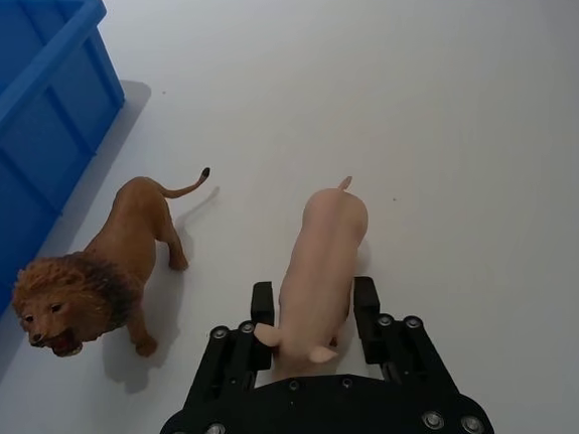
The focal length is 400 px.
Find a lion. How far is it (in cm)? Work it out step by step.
Position in the image: (118, 258)
Endpoints: (70, 355), (138, 177)
Apparent size = sqrt((138 - 70)^2 + (355 - 177)^2) = 191 px
True size ≈ 7.9 cm
Depth = focal length * true size / apparent size = 400 * 7.9 / 191 = 16.5 cm
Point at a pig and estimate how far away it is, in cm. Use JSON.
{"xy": [326, 238], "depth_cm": 17.2}
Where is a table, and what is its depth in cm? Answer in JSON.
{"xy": [485, 132], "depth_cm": 27.0}
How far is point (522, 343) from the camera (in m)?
0.19
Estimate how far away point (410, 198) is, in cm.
23.7
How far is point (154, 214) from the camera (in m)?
0.18
